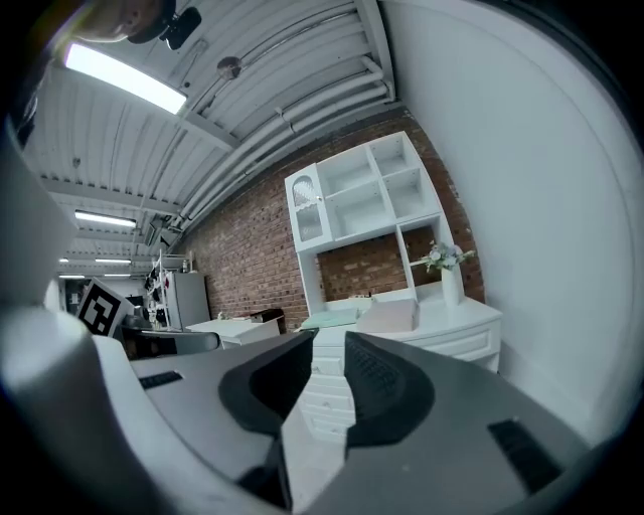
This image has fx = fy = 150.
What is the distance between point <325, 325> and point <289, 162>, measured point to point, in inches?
About 68.5 in
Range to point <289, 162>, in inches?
About 62.1 in
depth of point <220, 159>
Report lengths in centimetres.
About 163.1 cm
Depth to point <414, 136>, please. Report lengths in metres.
About 1.045 m
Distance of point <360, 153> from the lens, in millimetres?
About 1004 mm
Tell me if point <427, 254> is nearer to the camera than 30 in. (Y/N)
N
